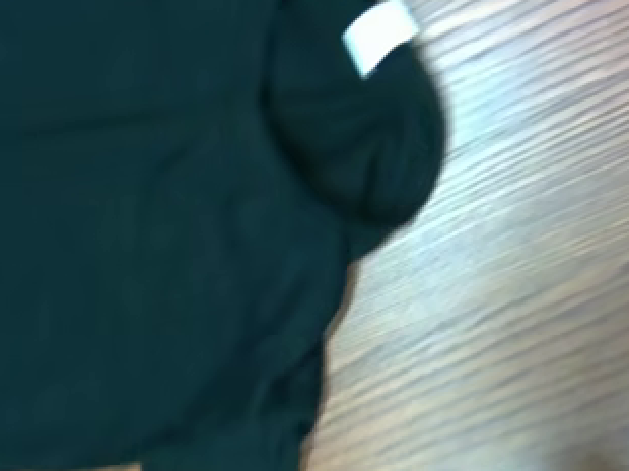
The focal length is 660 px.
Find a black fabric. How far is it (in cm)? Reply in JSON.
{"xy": [63, 147], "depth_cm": 45.5}
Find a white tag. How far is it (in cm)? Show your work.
Location: (384, 27)
Opposite edges: (351, 57), (406, 10)
Apparent size = sqrt((406 - 351)^2 + (57 - 10)^2) = 72 px
Actual size: about 3.9 cm
Depth = focal length * actual size / apparent size = 660 * 3.9 / 72 = 35.8 cm
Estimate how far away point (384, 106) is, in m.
0.378
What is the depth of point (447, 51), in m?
0.365
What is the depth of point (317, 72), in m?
0.389
